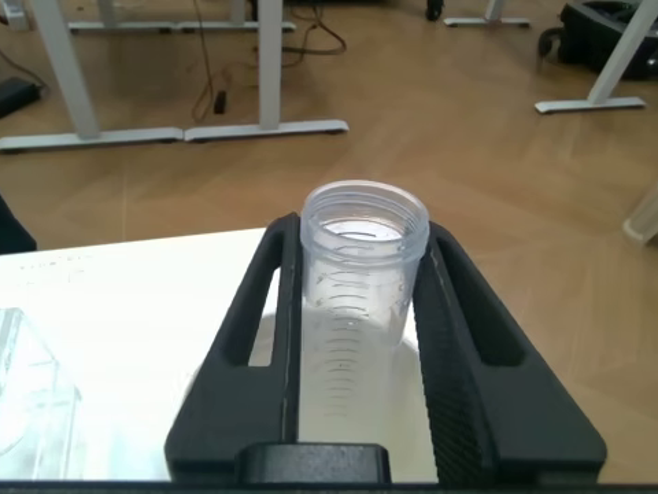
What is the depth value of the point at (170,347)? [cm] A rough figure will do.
approximately 23 cm
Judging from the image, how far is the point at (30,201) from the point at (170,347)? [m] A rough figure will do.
approximately 1.31 m
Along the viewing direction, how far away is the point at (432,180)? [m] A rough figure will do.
approximately 1.52 m
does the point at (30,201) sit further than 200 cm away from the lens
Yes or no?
no
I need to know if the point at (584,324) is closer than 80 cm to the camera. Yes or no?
no
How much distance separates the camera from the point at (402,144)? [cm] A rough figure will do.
approximately 165 cm
